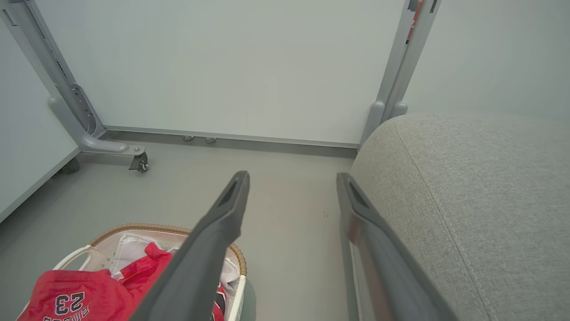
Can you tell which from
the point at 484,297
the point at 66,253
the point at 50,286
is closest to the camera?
the point at 484,297

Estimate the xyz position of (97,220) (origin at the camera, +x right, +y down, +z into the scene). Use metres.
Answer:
(-0.511, 0.167, 0.579)

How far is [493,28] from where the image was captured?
1.606ft

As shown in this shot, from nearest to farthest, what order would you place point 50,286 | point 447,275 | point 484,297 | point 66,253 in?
1. point 484,297
2. point 447,275
3. point 50,286
4. point 66,253

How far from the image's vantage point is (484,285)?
178 millimetres

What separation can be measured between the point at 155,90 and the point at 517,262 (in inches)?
32.90

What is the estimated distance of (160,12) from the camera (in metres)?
0.531

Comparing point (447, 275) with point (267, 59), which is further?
point (267, 59)

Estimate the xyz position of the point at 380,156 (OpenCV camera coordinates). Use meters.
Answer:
(0.156, -0.006, 0.361)

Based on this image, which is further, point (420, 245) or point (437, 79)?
point (437, 79)

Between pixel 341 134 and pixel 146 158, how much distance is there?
2.120 ft

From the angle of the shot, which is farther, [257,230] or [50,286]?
[257,230]

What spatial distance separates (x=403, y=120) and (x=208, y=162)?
61.4 cm

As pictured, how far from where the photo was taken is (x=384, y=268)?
0.063m

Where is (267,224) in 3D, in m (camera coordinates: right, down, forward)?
(-0.046, 0.172, 0.585)

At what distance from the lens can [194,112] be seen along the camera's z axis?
0.713 meters

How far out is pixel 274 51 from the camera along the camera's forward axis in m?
0.574

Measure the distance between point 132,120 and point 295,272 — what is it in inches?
28.78

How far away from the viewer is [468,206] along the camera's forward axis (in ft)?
0.745

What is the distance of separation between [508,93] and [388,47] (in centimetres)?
37.4

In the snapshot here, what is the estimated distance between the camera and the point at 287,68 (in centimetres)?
59.9

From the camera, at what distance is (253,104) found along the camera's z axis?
67.5cm

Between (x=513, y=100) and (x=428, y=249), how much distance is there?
2.192 feet
